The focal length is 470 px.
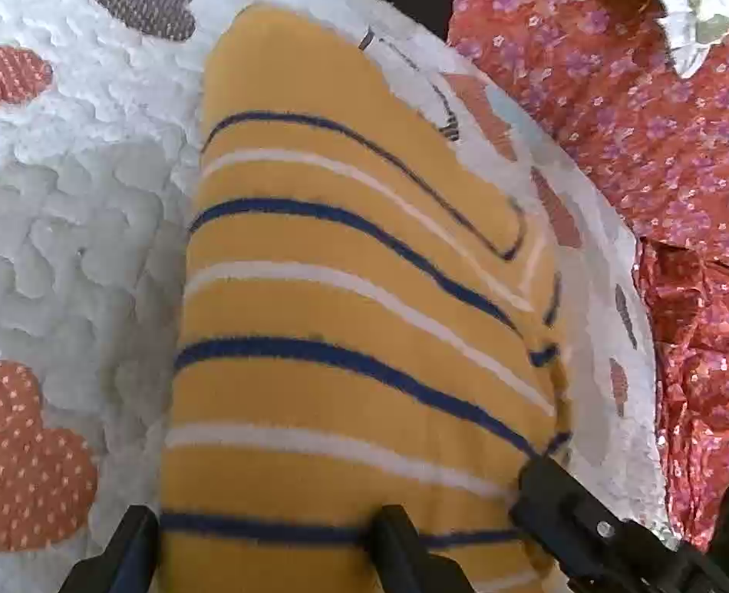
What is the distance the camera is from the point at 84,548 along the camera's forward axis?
0.342ft

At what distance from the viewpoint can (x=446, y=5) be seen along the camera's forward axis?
42.6 cm

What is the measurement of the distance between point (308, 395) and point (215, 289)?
3.6 centimetres

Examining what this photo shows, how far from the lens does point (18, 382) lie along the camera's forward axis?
0.369ft

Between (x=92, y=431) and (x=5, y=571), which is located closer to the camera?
(x=5, y=571)

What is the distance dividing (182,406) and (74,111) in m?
0.152

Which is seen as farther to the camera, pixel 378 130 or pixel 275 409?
pixel 378 130

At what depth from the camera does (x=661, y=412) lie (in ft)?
1.743

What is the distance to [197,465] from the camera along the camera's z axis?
0.094m

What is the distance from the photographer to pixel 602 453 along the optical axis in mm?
370

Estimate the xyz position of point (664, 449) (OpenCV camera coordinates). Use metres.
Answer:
(0.402, 0.168, 0.503)

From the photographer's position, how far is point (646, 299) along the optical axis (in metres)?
0.635

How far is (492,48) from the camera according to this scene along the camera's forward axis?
464mm

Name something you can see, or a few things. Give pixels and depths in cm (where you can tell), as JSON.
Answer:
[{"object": "red floral cloth", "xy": [693, 144]}, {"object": "small yellow sweater", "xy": [334, 352], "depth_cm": 11.1}]

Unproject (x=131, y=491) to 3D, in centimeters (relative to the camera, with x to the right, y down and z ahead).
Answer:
(-7.0, 5.8, 12.2)

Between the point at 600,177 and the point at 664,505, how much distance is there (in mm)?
428

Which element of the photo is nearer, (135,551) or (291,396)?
(135,551)

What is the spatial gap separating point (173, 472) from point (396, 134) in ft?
0.500
